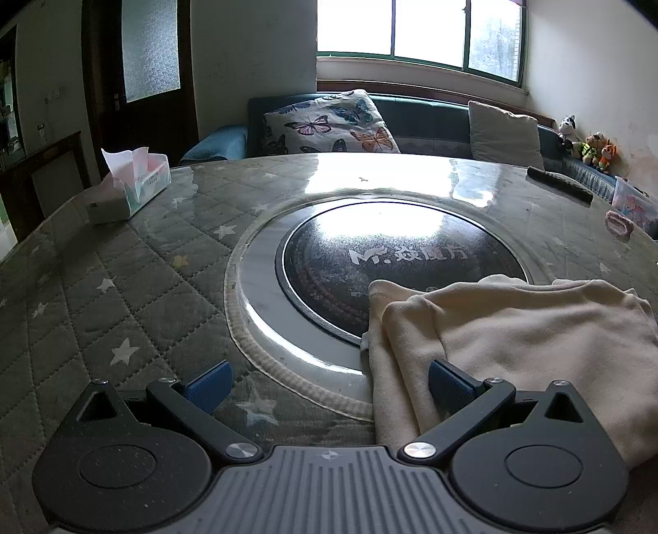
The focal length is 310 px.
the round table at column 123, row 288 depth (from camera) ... 0.221 m
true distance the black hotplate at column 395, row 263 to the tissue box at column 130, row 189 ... 0.326 m
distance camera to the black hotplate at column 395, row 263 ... 0.257 m
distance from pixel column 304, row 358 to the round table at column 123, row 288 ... 0.172 m
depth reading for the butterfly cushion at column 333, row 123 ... 1.356 m
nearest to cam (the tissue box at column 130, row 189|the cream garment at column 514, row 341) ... the cream garment
